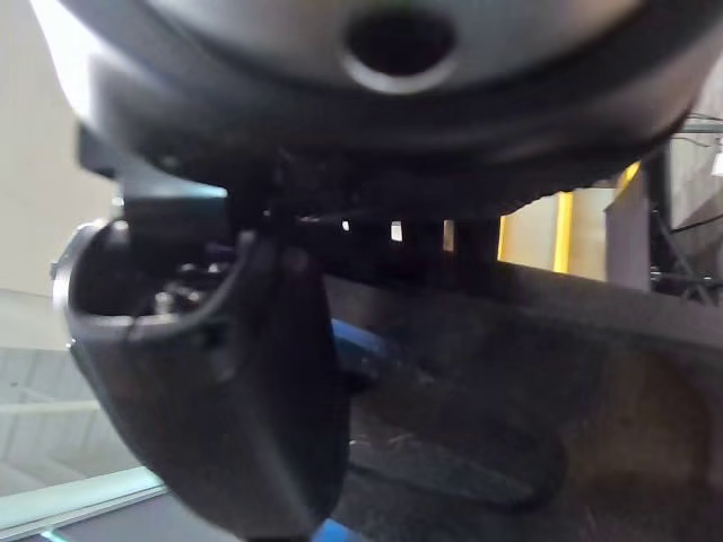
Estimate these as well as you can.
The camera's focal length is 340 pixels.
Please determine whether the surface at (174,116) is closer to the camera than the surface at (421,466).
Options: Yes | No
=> Yes
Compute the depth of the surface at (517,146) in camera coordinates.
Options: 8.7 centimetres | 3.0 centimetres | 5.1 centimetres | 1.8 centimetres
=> 5.1 centimetres
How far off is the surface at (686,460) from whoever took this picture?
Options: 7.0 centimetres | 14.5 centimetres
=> 7.0 centimetres
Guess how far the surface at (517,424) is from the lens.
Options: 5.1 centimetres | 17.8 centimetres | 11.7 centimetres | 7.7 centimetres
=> 7.7 centimetres
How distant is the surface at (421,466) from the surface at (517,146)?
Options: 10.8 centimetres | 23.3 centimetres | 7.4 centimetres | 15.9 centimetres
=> 7.4 centimetres
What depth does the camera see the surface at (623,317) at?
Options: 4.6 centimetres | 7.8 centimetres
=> 7.8 centimetres
